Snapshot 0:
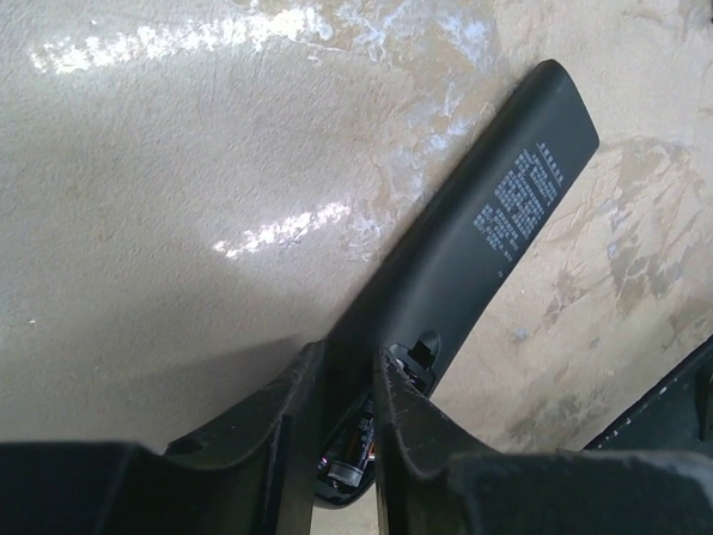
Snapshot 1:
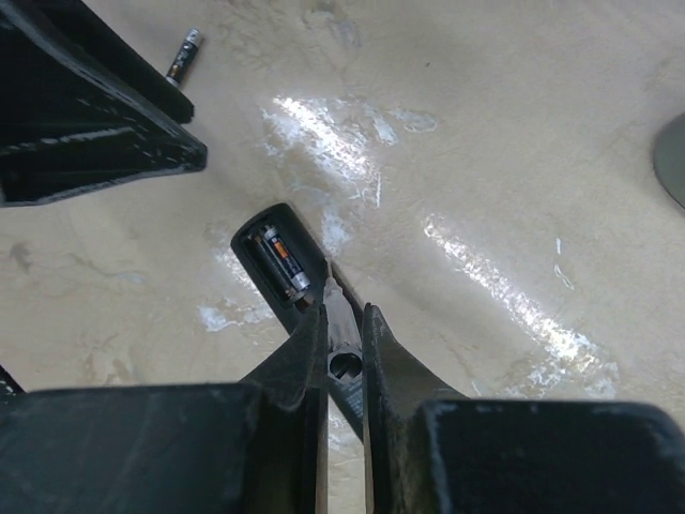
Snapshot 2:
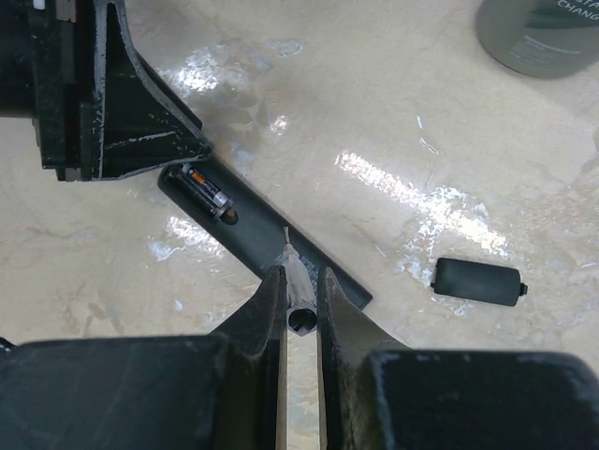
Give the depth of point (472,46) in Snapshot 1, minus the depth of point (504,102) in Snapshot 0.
83 mm
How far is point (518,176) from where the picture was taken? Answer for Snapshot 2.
263 mm
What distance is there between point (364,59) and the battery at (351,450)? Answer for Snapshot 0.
124 mm
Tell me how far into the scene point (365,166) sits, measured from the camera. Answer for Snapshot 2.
276 mm
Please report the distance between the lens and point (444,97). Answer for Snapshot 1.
265 mm
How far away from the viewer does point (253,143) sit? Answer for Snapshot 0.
134 mm
